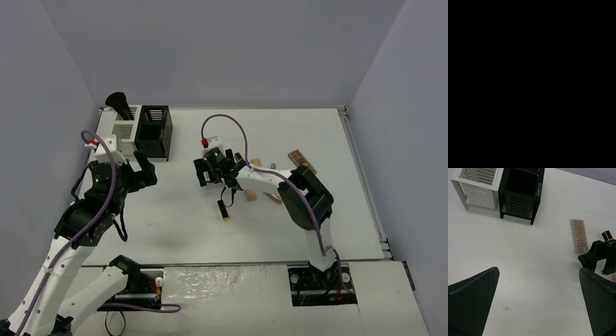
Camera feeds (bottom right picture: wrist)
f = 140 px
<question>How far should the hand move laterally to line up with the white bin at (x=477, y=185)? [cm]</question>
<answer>Left: 15.6 cm.</answer>
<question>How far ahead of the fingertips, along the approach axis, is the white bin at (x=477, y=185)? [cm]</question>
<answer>Approximately 24.9 cm.</answer>
